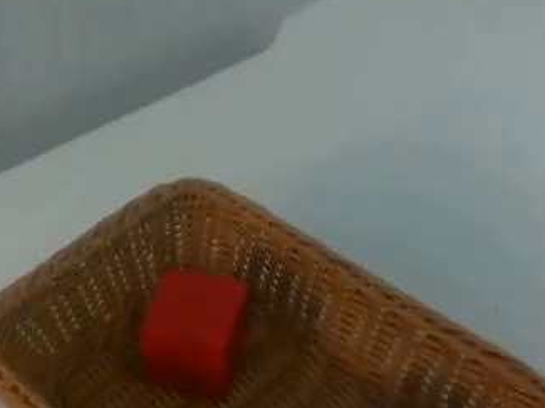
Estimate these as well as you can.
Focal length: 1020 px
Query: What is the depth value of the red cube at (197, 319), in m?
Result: It's roughly 0.560 metres from the lens.
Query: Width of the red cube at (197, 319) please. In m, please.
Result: I'd estimate 0.052 metres.
